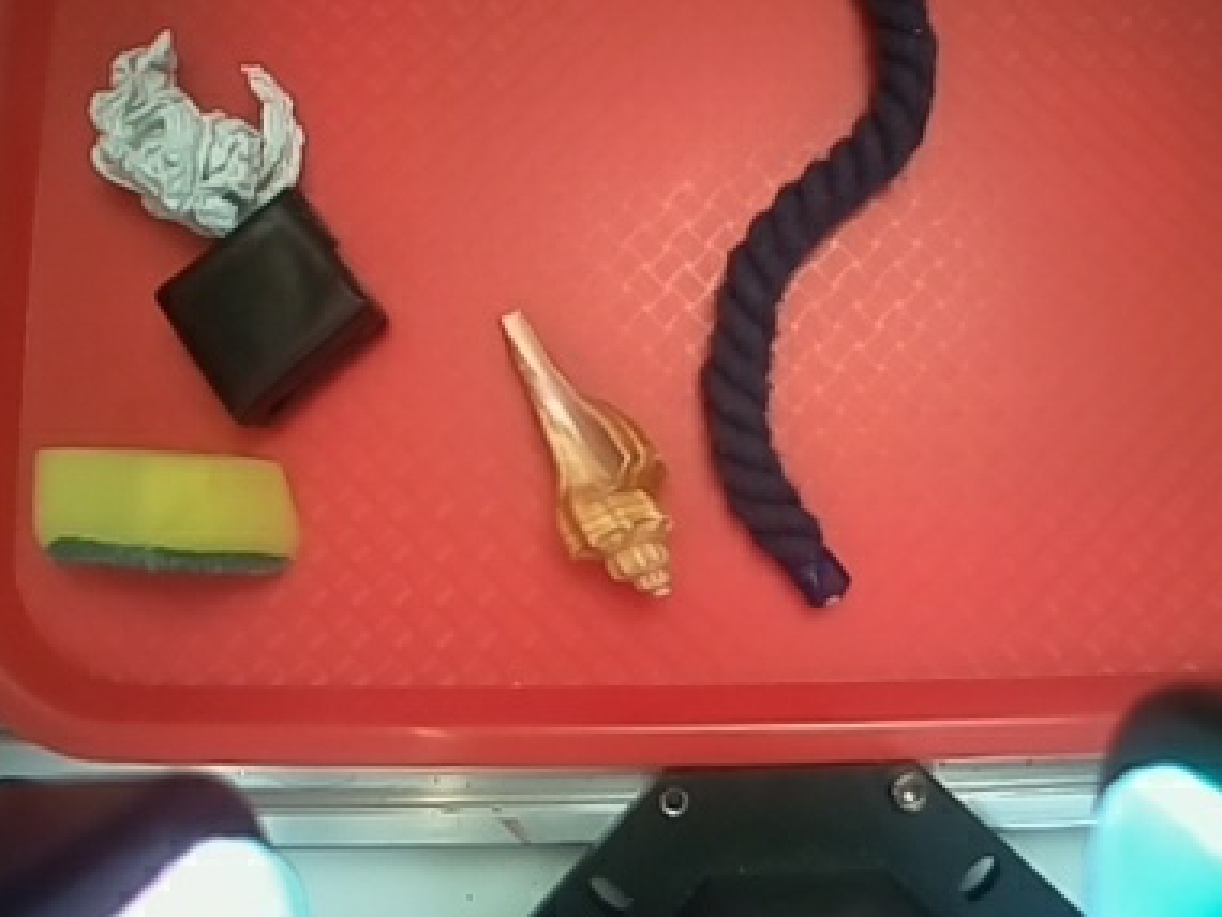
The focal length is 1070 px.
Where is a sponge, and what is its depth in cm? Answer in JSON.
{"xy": [159, 513], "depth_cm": 24.8}
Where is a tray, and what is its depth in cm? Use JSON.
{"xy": [1107, 384], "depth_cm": 29.2}
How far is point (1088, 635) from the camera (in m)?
0.284
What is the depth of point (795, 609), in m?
0.283
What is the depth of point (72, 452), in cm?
25.9
